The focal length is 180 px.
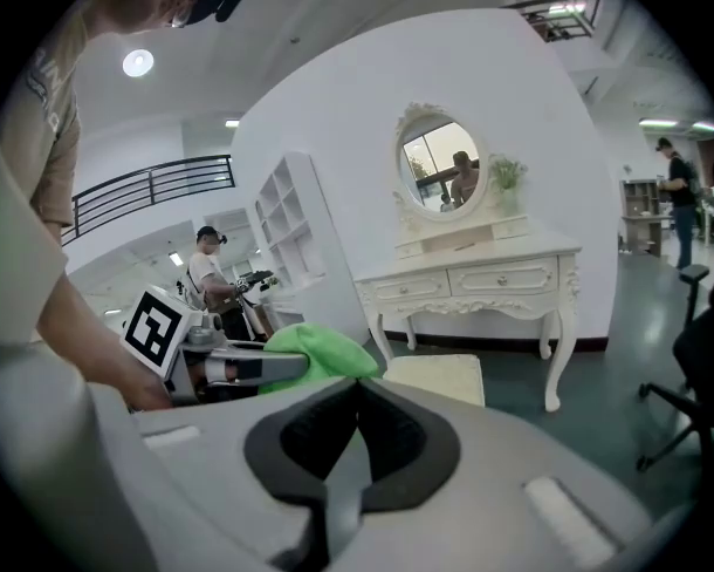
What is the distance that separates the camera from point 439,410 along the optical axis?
64 millimetres

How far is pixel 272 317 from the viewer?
6.073 ft

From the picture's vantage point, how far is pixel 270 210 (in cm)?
177.0

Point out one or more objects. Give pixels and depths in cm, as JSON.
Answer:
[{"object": "seat", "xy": [439, 374], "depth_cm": 55.6}, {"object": "cloth", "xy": [316, 347], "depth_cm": 19.4}]

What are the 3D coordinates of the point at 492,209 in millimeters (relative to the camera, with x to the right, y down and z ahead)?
(718, -407, 751)

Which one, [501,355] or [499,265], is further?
[501,355]

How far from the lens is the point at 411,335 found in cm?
135.7

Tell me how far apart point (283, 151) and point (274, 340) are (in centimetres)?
225.1

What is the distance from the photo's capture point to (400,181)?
1.006 metres

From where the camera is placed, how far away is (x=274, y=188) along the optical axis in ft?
5.435

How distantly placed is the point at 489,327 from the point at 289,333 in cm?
128.6

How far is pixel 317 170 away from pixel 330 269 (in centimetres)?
93.9

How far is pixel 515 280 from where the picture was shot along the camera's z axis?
493 mm

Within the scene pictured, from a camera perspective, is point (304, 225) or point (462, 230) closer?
point (462, 230)

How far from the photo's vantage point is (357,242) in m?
1.473

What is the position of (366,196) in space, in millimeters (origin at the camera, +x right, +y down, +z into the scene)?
(75, -676, 1234)

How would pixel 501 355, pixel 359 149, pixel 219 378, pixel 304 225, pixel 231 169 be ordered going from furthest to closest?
1. pixel 231 169
2. pixel 304 225
3. pixel 359 149
4. pixel 501 355
5. pixel 219 378

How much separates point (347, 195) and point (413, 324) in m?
1.212
